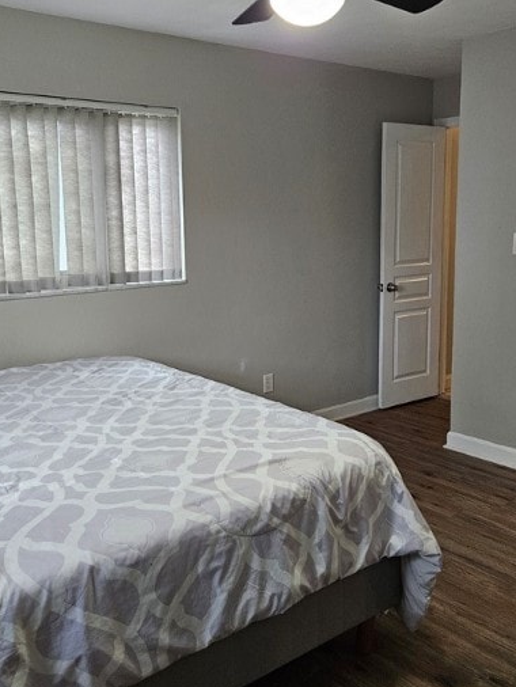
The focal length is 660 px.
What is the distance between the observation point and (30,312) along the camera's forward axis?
3.20m

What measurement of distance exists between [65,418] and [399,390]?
3.03 m

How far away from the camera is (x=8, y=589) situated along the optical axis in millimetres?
1367

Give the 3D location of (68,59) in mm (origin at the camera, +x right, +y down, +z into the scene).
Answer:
(-907, -1365, 3151)

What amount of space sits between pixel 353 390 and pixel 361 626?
8.49 feet

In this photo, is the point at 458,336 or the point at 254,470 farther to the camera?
the point at 458,336

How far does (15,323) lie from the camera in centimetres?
316

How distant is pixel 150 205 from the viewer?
140 inches

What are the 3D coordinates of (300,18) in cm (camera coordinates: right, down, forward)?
(12, -94, 188)

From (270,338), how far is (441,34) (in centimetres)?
198

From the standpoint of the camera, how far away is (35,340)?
127 inches

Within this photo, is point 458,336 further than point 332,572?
Yes

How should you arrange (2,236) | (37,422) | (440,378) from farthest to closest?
1. (440,378)
2. (2,236)
3. (37,422)

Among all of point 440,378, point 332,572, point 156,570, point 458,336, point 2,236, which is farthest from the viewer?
point 440,378

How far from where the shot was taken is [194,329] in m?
3.79

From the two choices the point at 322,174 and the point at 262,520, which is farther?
the point at 322,174

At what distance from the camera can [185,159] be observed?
3606 mm

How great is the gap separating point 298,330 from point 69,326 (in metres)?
1.53

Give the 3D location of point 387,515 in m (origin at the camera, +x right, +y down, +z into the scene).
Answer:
(0.40, 0.53, 2.05)

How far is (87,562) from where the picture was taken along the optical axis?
1.47m

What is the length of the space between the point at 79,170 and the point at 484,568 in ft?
8.51

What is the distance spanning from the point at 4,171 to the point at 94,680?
7.74 feet

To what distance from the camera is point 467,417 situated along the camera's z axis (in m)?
3.95
